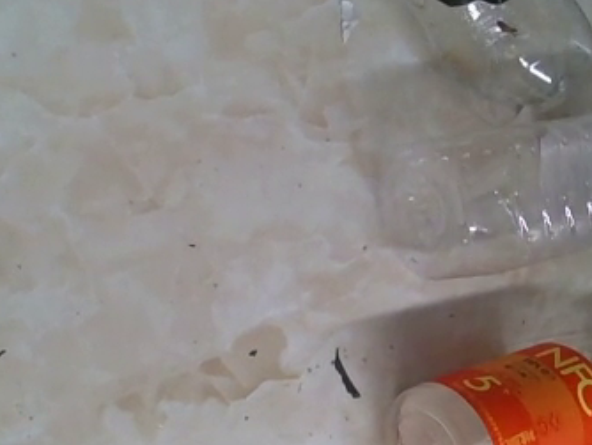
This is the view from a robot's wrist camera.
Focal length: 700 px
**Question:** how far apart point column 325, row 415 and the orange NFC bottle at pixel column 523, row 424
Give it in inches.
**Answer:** 3.2 in

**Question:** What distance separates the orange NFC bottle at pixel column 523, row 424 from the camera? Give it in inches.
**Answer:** 11.1 in

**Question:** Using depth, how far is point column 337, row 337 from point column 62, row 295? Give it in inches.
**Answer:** 4.8 in

